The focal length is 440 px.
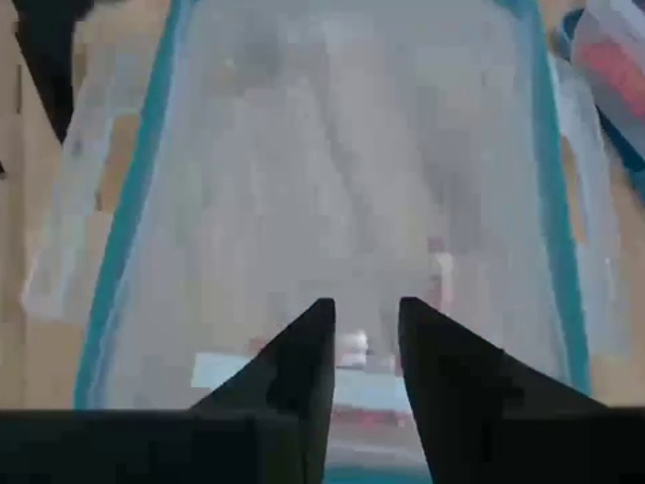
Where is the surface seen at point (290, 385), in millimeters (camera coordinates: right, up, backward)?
(-5, -21, -63)

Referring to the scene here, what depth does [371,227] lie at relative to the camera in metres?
0.257

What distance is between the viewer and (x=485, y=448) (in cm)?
6.1

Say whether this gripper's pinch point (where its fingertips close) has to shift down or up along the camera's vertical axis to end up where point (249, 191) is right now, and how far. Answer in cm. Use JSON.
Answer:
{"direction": "up", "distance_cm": 5.0}

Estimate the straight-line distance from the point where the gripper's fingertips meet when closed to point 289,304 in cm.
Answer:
13.9

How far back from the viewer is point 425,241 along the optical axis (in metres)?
0.253

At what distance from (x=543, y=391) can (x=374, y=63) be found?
0.275 m

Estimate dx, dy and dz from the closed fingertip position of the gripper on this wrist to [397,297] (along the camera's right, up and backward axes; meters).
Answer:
(0.029, -0.012, -0.134)

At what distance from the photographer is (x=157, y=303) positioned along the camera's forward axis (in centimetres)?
24.5

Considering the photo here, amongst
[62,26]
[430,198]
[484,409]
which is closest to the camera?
[484,409]

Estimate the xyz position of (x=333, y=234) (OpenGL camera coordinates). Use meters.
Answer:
(0.007, 0.004, -0.256)

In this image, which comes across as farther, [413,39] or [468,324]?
[413,39]

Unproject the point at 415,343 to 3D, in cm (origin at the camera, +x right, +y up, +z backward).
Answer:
(1.9, -2.1, -8.9)

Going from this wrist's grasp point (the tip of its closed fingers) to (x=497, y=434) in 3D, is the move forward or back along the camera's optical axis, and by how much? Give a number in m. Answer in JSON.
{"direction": "back", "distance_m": 0.051}

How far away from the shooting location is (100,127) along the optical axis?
0.283 meters

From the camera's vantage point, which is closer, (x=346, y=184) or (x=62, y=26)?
(x=62, y=26)

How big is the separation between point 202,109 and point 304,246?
117mm

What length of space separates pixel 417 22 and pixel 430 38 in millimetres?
17

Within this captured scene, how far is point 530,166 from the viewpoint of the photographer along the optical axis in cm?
26.8

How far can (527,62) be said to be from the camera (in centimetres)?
29.4

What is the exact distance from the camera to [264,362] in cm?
7.0

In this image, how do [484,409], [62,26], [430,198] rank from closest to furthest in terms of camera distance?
[484,409]
[62,26]
[430,198]

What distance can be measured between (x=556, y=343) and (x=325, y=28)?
0.822ft

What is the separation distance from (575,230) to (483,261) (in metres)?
0.060

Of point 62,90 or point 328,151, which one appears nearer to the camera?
point 62,90

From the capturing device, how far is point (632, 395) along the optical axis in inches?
8.77

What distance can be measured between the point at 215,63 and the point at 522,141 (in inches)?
8.23
